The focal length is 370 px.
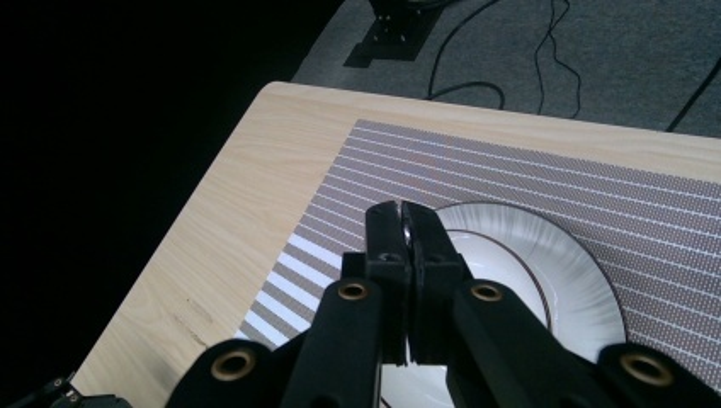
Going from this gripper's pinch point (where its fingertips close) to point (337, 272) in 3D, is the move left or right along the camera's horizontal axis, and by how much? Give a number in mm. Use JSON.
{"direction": "left", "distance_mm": 29}

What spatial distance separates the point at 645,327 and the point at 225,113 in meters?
1.139

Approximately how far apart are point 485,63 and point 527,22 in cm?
20.4

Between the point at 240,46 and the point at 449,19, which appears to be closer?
the point at 240,46

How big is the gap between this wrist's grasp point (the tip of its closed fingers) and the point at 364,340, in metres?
0.055

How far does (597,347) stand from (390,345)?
0.668 feet

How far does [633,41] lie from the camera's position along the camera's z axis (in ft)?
3.551

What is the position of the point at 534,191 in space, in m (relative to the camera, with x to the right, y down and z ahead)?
(0.142, -0.011, 0.297)

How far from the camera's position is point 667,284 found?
232 millimetres

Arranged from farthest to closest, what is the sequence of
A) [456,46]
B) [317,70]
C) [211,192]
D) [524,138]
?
[317,70] > [456,46] > [211,192] > [524,138]

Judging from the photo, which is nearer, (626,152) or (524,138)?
(626,152)

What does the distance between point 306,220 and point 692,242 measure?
31.7cm

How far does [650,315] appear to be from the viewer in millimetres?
229

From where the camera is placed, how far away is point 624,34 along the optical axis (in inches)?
43.47

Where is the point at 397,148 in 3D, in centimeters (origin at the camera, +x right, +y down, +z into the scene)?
(3.9, -5.8, 38.3)

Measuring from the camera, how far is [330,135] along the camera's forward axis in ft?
1.441

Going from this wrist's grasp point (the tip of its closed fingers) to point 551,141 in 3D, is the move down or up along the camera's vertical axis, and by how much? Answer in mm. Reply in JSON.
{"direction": "up", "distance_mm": 61}

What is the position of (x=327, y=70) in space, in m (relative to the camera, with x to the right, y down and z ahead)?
(-0.145, -0.619, 1.693)

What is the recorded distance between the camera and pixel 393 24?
1533mm

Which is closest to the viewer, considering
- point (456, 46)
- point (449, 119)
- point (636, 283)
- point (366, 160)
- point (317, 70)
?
point (636, 283)

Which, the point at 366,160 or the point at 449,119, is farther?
the point at 366,160

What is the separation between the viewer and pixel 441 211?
0.290m

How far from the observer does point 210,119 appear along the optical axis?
1.090 m

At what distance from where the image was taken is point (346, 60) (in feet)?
5.440

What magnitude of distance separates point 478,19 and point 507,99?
1.389 feet

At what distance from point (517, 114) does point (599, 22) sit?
1144 millimetres

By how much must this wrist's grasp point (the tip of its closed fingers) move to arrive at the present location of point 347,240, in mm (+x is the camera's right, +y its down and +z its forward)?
(-20, 26, 249)
